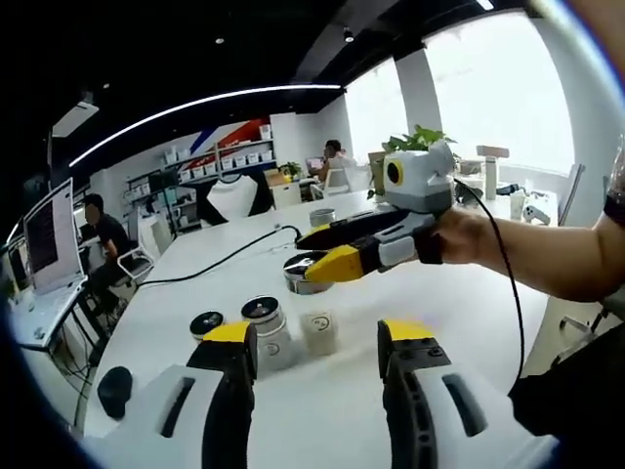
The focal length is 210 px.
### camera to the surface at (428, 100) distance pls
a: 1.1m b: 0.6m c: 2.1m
c

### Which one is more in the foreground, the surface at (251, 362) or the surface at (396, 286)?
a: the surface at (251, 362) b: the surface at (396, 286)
a

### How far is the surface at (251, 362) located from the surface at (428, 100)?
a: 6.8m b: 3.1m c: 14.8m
b

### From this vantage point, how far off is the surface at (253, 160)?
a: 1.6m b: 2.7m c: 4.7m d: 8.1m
c

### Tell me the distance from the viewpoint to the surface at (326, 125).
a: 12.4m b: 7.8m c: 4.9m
c

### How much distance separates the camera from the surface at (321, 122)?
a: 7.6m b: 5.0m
b

